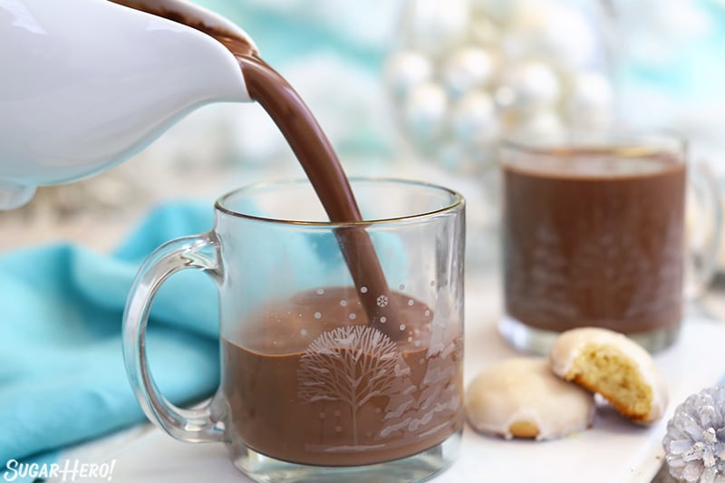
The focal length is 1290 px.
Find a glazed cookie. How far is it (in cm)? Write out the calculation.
Location: (526, 401)
Edge pixels: (466, 393), (594, 410)
Span in pixels = √((594 − 466)² + (410 − 393)²) = 129 px
True span ≈ 4.9 cm
Distance from the camera = focal length × true span ÷ span in pixels = 1290 × 4.9 ÷ 129 = 49.0 cm
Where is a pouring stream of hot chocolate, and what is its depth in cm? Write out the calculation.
Location: (323, 183)
Edge pixels: (227, 44), (399, 333)
Span in pixels = √((399 − 227)² + (333 − 44)²) = 336 px
True span ≈ 11.7 cm
Distance from the camera = focal length × true span ÷ span in pixels = 1290 × 11.7 ÷ 336 = 44.9 cm
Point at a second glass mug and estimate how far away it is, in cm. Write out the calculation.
Location: (603, 236)
Edge pixels: (499, 324), (702, 165)
Span in pixels = √((702 − 499)² + (324 − 165)²) = 258 px
True span ≈ 11.4 cm
Distance from the camera = focal length × true span ÷ span in pixels = 1290 × 11.4 ÷ 258 = 57.0 cm
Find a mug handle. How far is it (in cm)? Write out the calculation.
Location: (136, 335)
Edge pixels: (167, 243), (169, 433)
Span in pixels = √((169 − 167)² + (433 − 243)²) = 190 px
True span ≈ 6.7 cm
Distance from the camera = focal length × true span ÷ span in pixels = 1290 × 6.7 ÷ 190 = 45.5 cm
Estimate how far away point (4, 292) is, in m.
0.60
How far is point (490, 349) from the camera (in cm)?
58.7
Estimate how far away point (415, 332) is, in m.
0.45
